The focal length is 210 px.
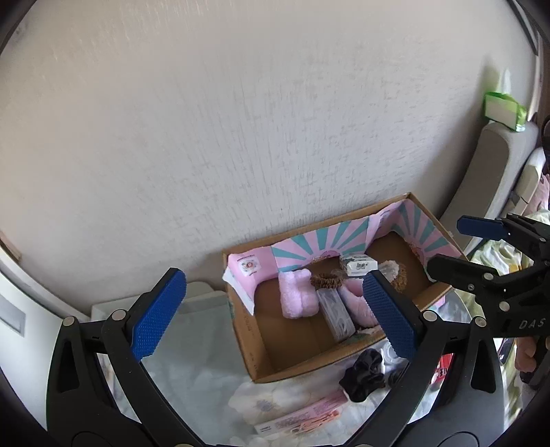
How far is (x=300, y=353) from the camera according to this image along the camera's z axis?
0.831 feet

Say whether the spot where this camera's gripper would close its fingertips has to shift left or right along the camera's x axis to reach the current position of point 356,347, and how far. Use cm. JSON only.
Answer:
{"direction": "right", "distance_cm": 8.7}

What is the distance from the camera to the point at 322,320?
10.89 inches

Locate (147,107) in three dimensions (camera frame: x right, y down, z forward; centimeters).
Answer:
(-10.9, -9.5, 13.4)

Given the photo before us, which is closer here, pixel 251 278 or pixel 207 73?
pixel 207 73

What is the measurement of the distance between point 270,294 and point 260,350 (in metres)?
0.096

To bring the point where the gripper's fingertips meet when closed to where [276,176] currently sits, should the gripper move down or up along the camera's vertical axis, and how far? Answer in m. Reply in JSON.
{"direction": "up", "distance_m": 0.084}

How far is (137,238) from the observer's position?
8.12 inches

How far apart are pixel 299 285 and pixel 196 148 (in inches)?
9.05

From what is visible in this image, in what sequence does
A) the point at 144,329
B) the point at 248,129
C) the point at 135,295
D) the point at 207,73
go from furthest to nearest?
the point at 135,295
the point at 248,129
the point at 207,73
the point at 144,329

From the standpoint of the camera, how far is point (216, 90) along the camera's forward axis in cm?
15.3

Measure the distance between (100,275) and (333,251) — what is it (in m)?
0.358

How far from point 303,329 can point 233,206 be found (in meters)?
0.199

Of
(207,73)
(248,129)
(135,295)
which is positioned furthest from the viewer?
(135,295)

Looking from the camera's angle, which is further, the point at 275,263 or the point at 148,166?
the point at 275,263

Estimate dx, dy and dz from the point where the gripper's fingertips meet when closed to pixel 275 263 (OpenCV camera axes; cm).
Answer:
(-0.3, 3.0, 18.3)

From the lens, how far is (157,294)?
0.274ft

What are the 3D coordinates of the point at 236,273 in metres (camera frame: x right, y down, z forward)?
(-0.057, 0.075, 0.283)

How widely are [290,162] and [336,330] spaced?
21.6 centimetres

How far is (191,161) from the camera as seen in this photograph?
18.8 centimetres

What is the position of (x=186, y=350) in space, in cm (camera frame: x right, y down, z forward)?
(-14.9, 21.5, 27.3)

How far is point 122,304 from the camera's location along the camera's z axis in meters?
0.250

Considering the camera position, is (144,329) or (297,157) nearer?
(144,329)

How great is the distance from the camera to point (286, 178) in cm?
24.0

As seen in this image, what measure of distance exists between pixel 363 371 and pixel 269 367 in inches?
5.03

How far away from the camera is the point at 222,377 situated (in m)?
0.248

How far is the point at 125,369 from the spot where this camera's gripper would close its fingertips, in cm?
10.3
